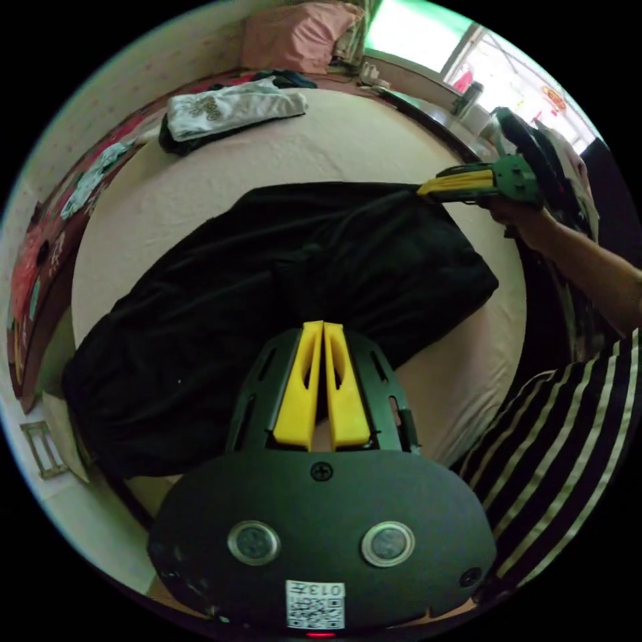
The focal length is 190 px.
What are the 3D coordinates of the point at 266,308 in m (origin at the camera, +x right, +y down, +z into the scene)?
(-0.071, -0.021, 0.220)

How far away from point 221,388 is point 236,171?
377 mm

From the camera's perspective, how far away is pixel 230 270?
0.726ft

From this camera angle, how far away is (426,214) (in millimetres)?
289

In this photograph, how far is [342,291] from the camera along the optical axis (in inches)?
9.20

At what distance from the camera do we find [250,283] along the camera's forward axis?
0.217 meters

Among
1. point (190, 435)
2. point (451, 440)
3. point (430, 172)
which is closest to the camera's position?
point (190, 435)

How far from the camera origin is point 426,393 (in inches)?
9.99

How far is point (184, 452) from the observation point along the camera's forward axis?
0.170 metres

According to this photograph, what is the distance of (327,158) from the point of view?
0.296 meters

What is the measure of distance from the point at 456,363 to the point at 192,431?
0.413 meters

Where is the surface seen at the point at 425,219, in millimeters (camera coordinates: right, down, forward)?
(188, -198, 286)

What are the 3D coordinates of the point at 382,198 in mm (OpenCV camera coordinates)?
(103, -225, 276)

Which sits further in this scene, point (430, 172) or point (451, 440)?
point (430, 172)

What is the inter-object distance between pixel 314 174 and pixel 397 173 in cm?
19.9

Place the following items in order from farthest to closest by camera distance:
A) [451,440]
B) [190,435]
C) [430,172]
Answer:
[430,172] → [451,440] → [190,435]

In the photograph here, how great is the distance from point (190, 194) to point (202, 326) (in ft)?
0.865

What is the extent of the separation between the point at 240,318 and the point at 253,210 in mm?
158

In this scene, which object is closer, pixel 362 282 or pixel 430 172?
pixel 362 282

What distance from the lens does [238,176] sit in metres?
0.259

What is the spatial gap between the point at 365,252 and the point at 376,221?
0.222 feet

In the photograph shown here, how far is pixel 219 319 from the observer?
20.6cm
